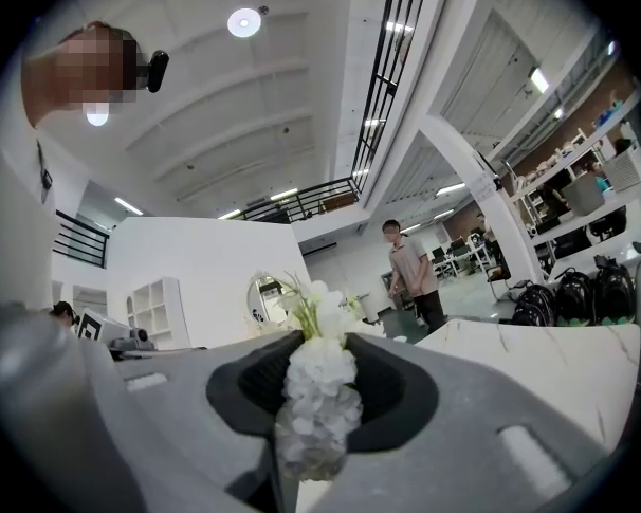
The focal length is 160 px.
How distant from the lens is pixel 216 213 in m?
6.415

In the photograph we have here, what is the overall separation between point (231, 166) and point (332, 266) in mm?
4912

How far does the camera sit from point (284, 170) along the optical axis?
584.4cm

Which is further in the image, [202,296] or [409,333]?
[409,333]

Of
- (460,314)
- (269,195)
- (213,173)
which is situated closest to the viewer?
(460,314)

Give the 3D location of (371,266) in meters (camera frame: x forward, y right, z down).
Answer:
(4.630, 1.521, 0.284)

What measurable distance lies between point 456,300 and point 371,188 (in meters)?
3.189

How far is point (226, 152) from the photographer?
14.046 ft

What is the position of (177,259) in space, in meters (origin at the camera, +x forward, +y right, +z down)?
(1.798, -1.993, 0.046)

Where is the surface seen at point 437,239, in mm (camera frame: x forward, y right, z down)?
(5917, 4948, -713)

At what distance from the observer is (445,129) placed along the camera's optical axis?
111.1 centimetres

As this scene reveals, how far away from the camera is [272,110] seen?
3659mm

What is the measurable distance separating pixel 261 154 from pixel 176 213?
394.4cm

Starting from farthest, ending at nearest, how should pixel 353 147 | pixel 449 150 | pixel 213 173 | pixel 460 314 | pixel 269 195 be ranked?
1. pixel 269 195
2. pixel 353 147
3. pixel 213 173
4. pixel 460 314
5. pixel 449 150

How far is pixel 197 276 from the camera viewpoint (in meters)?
1.759

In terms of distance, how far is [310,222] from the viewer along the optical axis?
3558mm

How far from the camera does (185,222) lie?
1.940m

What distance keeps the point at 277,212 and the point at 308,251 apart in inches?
53.22

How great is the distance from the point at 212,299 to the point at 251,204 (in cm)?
621.0

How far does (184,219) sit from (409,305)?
17.947 ft

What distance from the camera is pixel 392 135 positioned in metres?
1.781

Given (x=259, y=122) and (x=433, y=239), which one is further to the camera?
(x=433, y=239)
